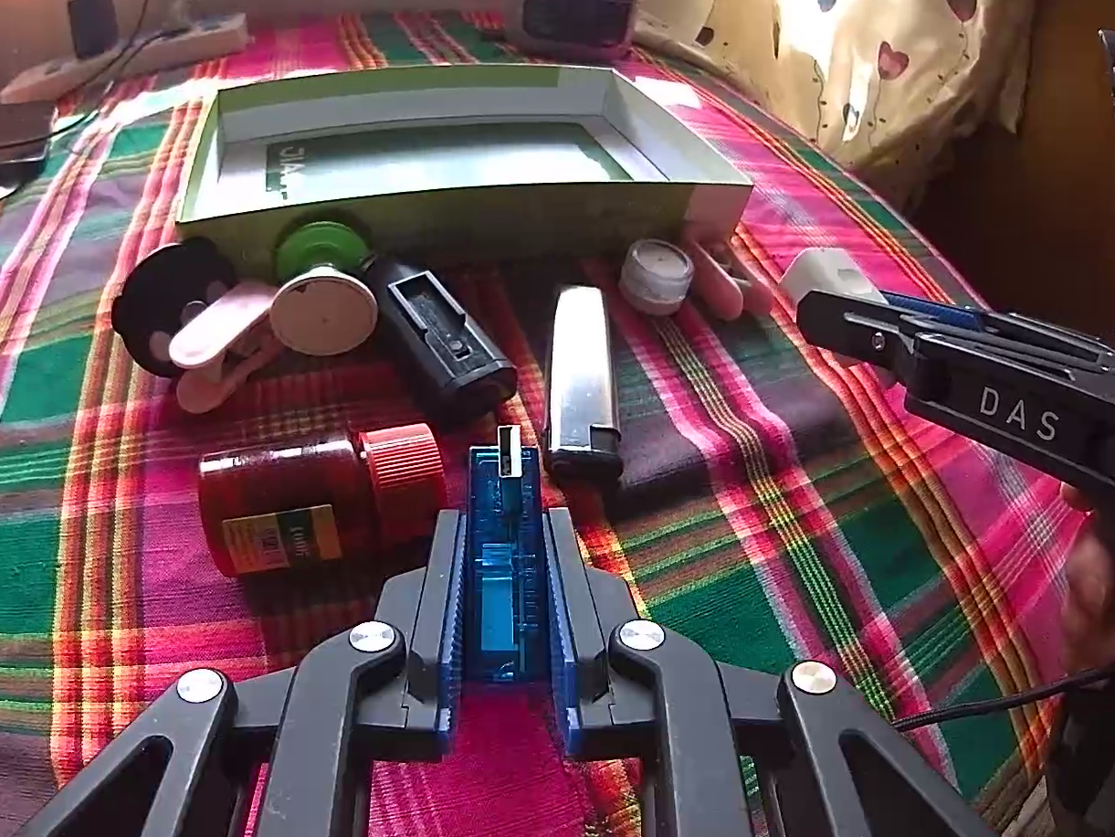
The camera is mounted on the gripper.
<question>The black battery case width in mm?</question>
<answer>26</answer>
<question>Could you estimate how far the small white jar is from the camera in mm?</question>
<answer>202</answer>
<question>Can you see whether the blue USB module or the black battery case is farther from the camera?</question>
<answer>black battery case</answer>
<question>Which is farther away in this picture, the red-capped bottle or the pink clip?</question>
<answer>pink clip</answer>
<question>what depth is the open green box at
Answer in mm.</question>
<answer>278</answer>
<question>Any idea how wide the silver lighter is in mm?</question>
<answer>20</answer>
